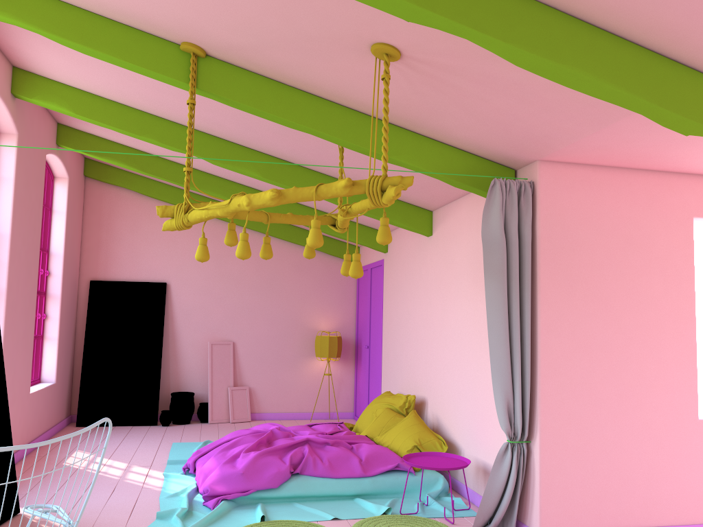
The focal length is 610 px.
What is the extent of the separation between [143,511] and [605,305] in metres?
4.17

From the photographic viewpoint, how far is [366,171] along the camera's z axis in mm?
6240

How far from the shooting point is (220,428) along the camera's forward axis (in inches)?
360

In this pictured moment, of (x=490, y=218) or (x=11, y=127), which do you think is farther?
(x=11, y=127)

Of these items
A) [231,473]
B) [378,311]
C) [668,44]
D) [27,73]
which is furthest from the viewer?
[378,311]

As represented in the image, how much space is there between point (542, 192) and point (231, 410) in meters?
6.62

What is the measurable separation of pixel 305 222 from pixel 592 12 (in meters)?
2.60

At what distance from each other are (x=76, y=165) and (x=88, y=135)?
1.29 meters

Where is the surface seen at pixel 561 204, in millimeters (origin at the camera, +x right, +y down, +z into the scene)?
(1645, -519, 4759)

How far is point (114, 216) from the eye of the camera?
32.0ft

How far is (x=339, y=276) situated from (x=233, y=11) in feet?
22.7

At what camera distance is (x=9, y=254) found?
6291 millimetres

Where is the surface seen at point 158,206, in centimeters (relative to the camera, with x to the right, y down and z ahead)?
(-139, -46, 441)

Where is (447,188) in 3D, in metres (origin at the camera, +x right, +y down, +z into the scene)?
(0.95, -0.82, 6.05)

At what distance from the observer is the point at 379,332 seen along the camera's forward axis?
29.7 ft

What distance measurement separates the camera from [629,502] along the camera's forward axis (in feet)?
15.4

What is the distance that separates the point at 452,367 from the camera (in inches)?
246

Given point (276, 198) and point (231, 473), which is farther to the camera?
point (231, 473)

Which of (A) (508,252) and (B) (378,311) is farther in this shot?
(B) (378,311)

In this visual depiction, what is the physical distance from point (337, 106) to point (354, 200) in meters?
2.12

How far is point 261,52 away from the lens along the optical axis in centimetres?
427

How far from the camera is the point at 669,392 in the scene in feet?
15.9

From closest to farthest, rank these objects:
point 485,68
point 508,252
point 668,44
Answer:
1. point 668,44
2. point 485,68
3. point 508,252
